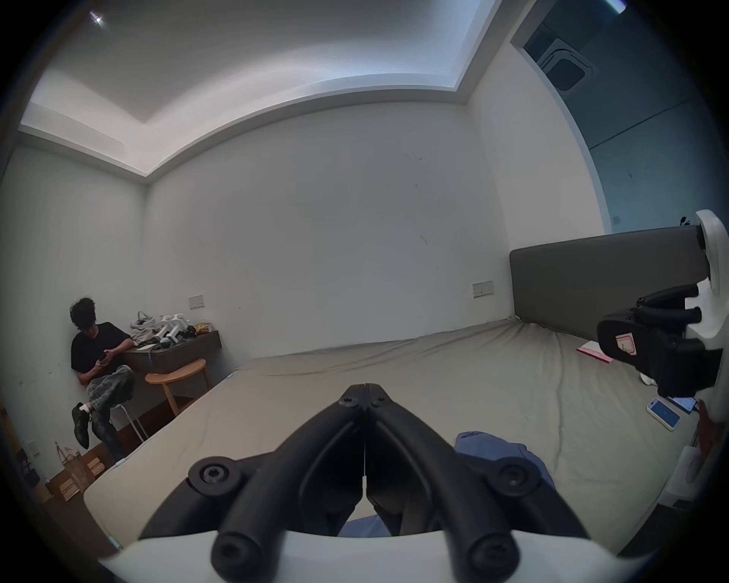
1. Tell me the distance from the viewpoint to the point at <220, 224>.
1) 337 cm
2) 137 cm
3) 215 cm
2
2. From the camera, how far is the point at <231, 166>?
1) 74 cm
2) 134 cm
2
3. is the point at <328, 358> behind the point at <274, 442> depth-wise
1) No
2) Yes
2
